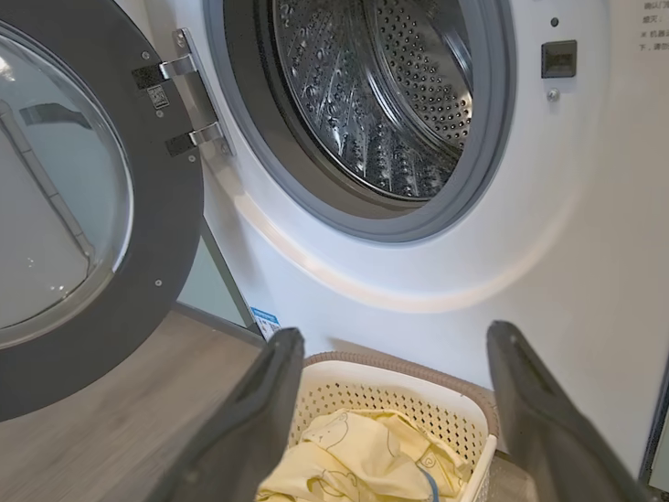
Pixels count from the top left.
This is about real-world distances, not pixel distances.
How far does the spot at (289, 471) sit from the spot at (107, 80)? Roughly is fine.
~17 in.

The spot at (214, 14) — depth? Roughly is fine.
~18 in.

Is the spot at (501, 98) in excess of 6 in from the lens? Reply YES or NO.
YES.

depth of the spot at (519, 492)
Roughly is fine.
~20 in.

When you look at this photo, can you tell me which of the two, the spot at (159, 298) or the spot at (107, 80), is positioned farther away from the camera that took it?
The spot at (159, 298).

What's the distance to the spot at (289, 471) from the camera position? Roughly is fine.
~18 in.

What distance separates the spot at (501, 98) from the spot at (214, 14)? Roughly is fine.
~12 in.

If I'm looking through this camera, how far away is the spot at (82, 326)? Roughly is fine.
~19 in.

